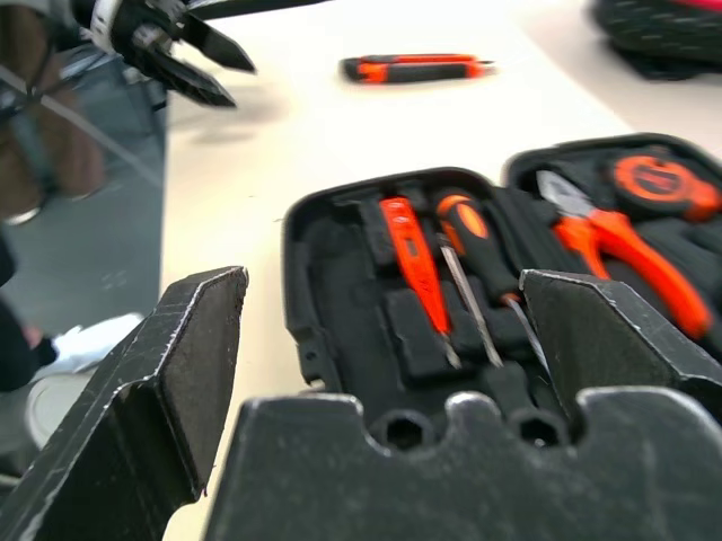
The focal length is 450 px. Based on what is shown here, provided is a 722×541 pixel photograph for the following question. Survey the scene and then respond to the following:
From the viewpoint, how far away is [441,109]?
0.403m

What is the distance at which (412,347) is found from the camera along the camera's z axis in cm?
22.3

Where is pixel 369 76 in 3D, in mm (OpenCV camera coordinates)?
(13, -186, 434)

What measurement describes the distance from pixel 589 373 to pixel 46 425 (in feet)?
1.365

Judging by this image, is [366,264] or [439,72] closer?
[366,264]

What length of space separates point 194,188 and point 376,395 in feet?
0.739

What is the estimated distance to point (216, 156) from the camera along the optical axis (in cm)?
37.4

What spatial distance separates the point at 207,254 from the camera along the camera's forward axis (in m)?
0.302

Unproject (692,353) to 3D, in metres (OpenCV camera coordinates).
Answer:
(0.046, 0.012, 0.061)

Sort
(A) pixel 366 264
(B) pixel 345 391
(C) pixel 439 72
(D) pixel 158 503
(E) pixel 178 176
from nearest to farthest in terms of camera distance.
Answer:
(D) pixel 158 503
(B) pixel 345 391
(A) pixel 366 264
(E) pixel 178 176
(C) pixel 439 72

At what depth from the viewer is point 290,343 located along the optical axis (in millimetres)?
254

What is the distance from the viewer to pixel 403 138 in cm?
37.7

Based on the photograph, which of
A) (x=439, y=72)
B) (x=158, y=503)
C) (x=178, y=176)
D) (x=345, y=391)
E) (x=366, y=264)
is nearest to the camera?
(x=158, y=503)

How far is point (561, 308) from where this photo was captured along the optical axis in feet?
0.283

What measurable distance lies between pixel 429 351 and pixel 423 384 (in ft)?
0.055

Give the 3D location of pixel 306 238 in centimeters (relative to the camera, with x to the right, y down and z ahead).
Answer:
(-3.1, -1.9, 28.2)

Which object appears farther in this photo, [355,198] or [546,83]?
[546,83]

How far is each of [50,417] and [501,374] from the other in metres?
0.359

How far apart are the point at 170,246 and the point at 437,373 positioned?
0.203 m

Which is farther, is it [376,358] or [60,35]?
[60,35]

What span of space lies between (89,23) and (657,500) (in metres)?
0.453

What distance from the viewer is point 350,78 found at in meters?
0.446

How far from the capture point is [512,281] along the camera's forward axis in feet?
0.801
